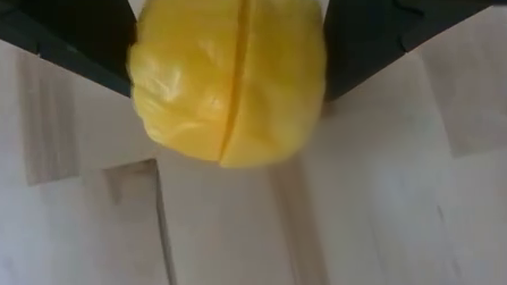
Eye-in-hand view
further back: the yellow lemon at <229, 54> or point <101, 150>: Point <101, 150>.
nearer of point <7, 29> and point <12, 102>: Point <7, 29>.
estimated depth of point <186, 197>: 11.1cm.
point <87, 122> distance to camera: 11.9cm.
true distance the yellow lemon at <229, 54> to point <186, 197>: 5.0cm.
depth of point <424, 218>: 10.3cm.
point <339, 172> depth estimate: 10.8cm.
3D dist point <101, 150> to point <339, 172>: 7.4cm.
